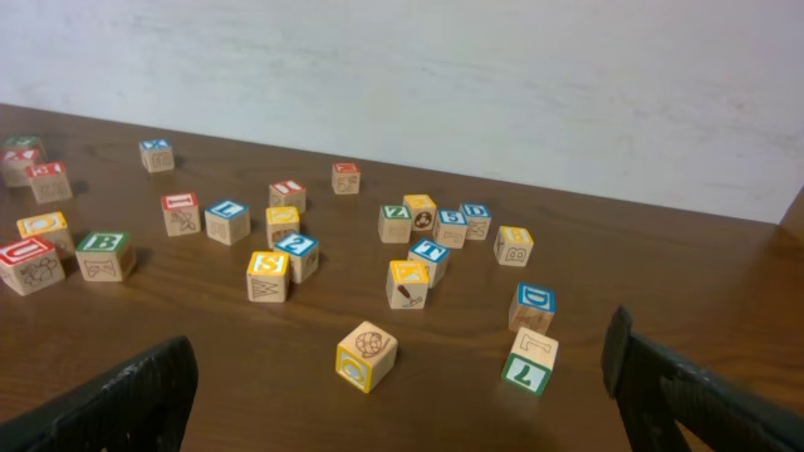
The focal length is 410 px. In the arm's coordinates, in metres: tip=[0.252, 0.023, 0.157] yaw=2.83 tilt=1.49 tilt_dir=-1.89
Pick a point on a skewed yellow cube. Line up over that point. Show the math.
Skewed yellow cube: at (266, 275)
Spot straight below the gripper: below the image
Gap right in the image: about -0.093 m
Gap up in the image: about 0.195 m
Image right, in the arm's axes = (cos(yaw), sin(yaw)) = (cos(2.83), sin(2.83)) = (-0.952, 0.307)
Image up, in the arm's axes = (-sin(yaw), cos(yaw)) = (-0.307, -0.952)
Move = gap right * image right + gap up * image up = -0.093 * (-0.952, 0.307) + 0.195 * (-0.307, -0.952) = (0.029, -0.214) m
New position = tip + move = (0.252, 0.023) + (0.029, -0.214) = (0.281, -0.191) m
Length of the move = sqrt(0.029^2 + (-0.214)^2) = 0.216 m
Already lined up (within 0.02 m)? 0.216 >= 0.02, so no
